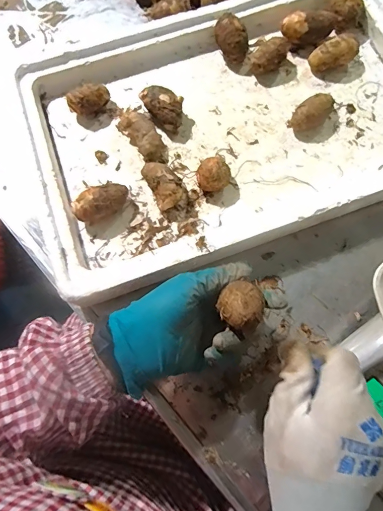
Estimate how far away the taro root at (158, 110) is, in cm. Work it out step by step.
Edge pixels: (168, 88), (168, 135)
Actual size ≈ 5.3 cm
Size in pixels = 135 − 88 = 47 px
Focal length ≈ 370 px
Depth = focal length × actual size / size in pixels = 370 × 5.3 / 47 = 41.7 cm
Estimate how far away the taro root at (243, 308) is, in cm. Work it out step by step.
Edge pixels: (225, 285), (258, 325)
Actual size ≈ 4.0 cm
Size in pixels = √((258 − 225)² + (325 − 285)²) = 52 px
Depth = focal length × actual size / size in pixels = 370 × 4.0 / 52 = 28.5 cm
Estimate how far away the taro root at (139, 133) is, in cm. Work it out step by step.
Edge pixels: (123, 112), (166, 163)
Actual size ≈ 7.5 cm
Size in pixels = √((166 − 123)² + (163 − 112)²) = 67 px
Depth = focal length × actual size / size in pixels = 370 × 7.5 / 67 = 41.4 cm
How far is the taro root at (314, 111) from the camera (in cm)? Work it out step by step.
Edge pixels: (292, 130), (332, 96)
Actual size ≈ 6.0 cm
Size in pixels = √((332 − 292)² + (130 − 96)²) = 52 px
Depth = focal length × actual size / size in pixels = 370 × 6.0 / 52 = 42.7 cm
